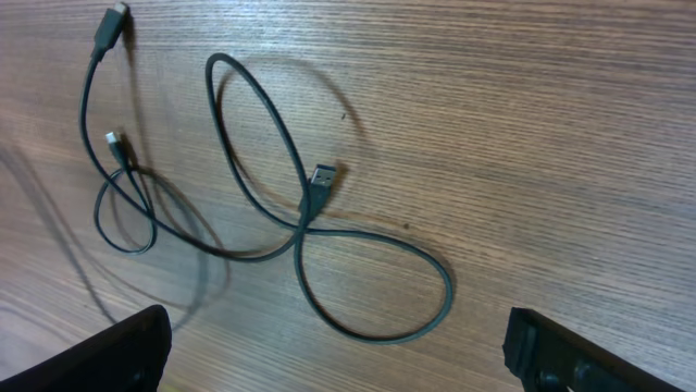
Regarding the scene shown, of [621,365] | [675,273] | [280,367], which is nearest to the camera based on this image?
[621,365]

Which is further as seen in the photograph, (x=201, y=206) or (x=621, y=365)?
(x=201, y=206)

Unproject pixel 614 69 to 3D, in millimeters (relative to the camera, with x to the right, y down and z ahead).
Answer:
(121, -56, 156)

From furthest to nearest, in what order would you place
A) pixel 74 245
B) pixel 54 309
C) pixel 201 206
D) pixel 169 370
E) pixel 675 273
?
pixel 54 309 > pixel 169 370 > pixel 74 245 > pixel 201 206 > pixel 675 273

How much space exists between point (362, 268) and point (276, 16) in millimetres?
163

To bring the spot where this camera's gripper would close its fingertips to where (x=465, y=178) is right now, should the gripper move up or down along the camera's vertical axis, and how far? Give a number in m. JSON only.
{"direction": "up", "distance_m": 0.044}

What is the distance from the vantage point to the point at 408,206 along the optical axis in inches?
8.32

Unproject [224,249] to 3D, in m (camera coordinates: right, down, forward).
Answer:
(-0.093, 0.043, 0.275)

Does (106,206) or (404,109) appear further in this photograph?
(106,206)

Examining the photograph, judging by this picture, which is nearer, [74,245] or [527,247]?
[527,247]

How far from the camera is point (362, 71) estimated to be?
193 mm

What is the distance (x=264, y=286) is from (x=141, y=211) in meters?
0.121

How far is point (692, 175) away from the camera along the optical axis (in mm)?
160

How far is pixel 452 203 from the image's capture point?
0.662 ft

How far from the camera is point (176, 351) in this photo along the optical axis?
1.133ft

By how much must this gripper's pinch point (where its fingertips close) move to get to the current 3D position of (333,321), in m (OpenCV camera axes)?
(-0.008, 0.059, 0.168)

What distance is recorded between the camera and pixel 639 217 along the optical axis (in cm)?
17.3

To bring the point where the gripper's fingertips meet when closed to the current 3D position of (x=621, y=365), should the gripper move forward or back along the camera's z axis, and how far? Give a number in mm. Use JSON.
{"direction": "back", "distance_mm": 31}

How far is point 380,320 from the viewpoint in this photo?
0.248 meters

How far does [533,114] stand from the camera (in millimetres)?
173

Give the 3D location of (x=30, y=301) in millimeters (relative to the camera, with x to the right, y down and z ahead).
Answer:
(-366, 124, 408)

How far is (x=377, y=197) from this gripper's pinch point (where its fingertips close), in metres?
0.127

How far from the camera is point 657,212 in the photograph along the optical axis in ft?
0.557

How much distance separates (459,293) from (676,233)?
0.111 m

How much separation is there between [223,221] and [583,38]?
0.796ft

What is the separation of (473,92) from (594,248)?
10.5 centimetres

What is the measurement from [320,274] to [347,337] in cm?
5.4
